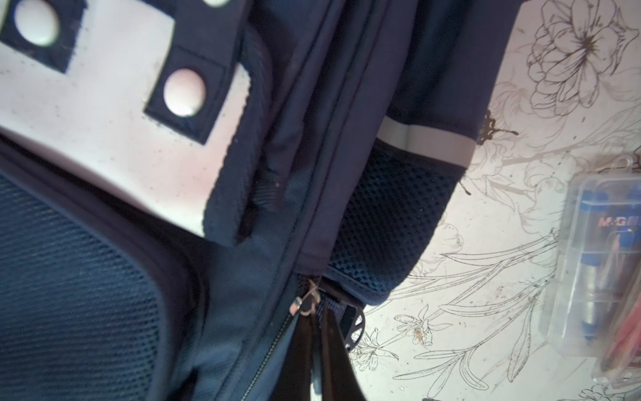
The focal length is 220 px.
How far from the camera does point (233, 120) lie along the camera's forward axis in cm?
6.6

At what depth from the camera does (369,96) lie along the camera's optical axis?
0.078m

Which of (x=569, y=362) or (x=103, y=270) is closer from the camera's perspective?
(x=103, y=270)

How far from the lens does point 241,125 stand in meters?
0.066

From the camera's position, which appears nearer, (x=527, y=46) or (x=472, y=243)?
(x=527, y=46)

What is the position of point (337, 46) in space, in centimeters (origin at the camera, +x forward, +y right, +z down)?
(7.2, 0.7, -4.5)

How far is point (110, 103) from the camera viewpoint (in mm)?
69

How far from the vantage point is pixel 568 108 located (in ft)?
0.471

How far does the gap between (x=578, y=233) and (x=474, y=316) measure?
3.59 inches

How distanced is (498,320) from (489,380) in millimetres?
60

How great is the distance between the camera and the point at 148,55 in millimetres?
64

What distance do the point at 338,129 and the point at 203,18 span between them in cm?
4.7

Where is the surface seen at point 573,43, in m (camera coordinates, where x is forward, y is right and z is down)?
(0.135, 0.155, -0.085)

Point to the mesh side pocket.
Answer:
[381, 215]

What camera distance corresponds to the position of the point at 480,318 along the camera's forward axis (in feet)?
0.609

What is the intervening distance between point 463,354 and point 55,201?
276 millimetres

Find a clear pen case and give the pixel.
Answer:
(603, 277)

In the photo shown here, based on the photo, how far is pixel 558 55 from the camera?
0.137 metres
